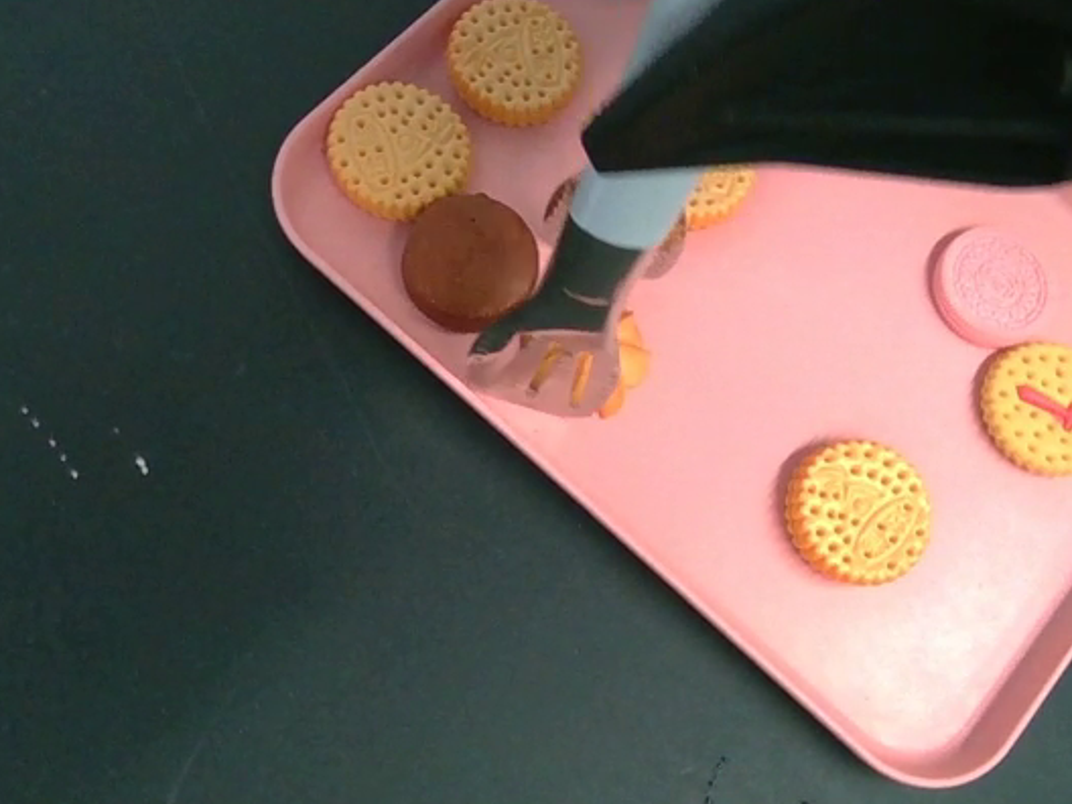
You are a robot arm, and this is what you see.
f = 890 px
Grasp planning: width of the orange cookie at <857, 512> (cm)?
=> 4.9
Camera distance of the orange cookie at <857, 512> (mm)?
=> 286
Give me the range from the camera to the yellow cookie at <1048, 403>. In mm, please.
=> 305
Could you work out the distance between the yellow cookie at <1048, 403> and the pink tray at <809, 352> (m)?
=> 0.085
